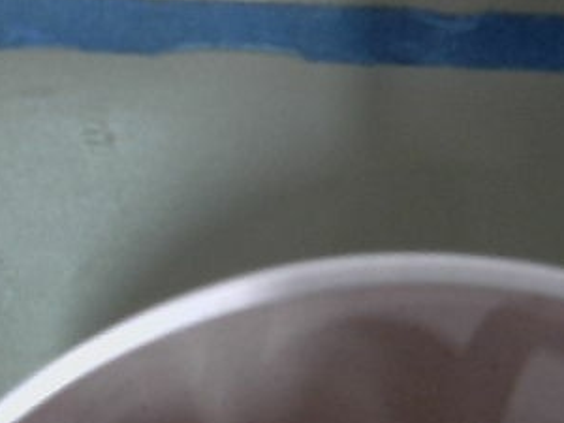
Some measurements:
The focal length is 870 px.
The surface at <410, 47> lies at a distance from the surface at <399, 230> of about 3.4 centimetres.
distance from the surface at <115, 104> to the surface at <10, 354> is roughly 5.3 centimetres
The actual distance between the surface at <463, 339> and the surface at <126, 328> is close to 6.3 centimetres.
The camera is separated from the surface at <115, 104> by 16.2 centimetres.
